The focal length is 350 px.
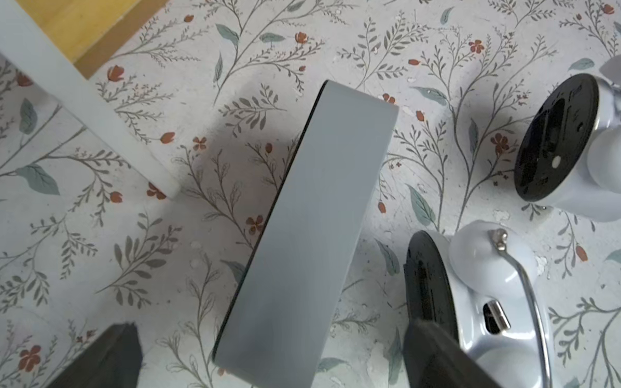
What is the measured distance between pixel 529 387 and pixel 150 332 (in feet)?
0.690

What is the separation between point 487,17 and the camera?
32.3 cm

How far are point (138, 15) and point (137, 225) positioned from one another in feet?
0.551

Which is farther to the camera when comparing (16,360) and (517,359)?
(16,360)

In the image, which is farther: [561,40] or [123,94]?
[561,40]

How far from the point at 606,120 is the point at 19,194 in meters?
0.387

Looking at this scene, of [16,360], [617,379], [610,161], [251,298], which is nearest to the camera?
[251,298]

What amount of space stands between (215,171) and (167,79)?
3.47 inches

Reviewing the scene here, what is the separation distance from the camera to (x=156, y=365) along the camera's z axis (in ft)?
0.769

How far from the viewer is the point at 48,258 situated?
0.239 metres

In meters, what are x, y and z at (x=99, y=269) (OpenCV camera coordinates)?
(-0.149, 0.049, 0.241)

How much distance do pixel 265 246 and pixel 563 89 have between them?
23.6 cm

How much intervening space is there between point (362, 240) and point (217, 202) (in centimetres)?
11.1

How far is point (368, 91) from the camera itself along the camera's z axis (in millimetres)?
292

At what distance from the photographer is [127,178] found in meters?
0.257

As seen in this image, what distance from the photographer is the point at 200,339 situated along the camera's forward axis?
24.1 cm

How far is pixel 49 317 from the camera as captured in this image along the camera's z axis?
9.12 inches

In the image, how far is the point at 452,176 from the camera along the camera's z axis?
0.285m

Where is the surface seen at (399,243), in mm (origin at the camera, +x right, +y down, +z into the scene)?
(64, 32, 269)

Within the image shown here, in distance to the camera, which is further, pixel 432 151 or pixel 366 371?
pixel 432 151

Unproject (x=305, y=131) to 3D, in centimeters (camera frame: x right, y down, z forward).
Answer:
(-0.4, -3.0, 17.1)

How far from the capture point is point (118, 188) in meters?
0.254

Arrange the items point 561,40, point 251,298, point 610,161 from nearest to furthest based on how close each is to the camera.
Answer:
point 251,298 < point 610,161 < point 561,40
